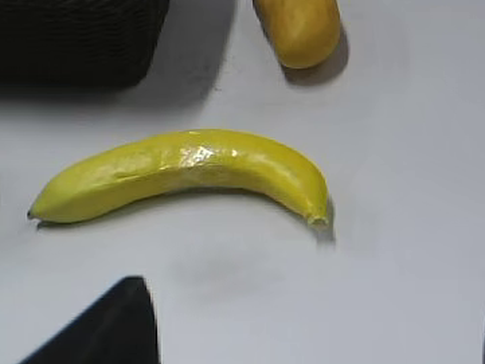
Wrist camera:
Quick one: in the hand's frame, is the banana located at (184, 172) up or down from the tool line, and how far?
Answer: down 9.1 cm
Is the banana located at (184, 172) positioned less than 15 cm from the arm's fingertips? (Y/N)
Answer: N
